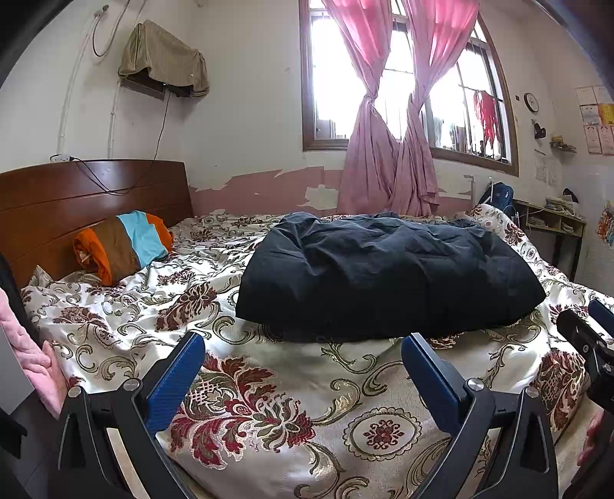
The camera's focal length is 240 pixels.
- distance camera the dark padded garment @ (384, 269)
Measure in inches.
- 12.0 inches from the camera.
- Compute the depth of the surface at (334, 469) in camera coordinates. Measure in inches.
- 6.4 inches.
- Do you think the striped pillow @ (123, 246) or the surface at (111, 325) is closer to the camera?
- Closer: the surface at (111, 325)
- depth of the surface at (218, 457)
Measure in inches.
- Somewhere near 6.3 inches.
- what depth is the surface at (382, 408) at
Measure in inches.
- I'd say 8.4 inches.
